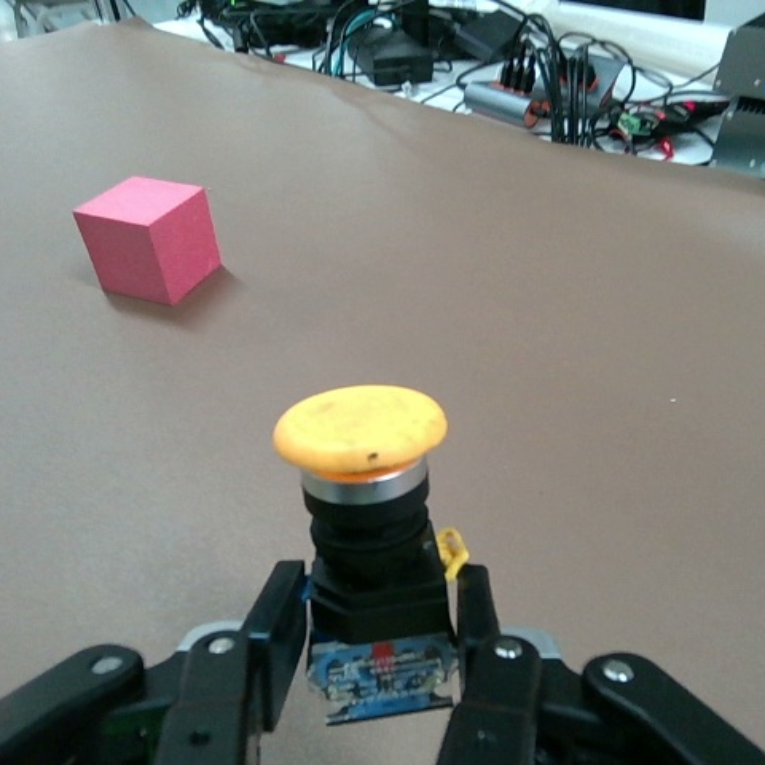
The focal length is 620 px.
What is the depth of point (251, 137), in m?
0.646
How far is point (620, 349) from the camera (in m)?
0.378
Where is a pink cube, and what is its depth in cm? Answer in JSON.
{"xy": [147, 230], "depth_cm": 37.2}
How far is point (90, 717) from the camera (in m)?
0.099
